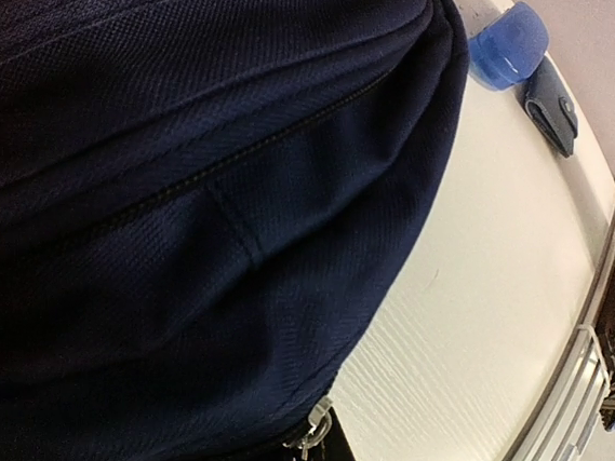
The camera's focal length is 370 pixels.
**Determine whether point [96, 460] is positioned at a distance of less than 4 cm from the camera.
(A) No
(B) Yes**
(A) No

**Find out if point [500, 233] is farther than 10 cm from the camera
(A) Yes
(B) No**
(A) Yes

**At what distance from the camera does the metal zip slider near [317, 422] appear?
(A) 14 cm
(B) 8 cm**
(B) 8 cm

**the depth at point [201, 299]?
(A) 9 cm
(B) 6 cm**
(A) 9 cm

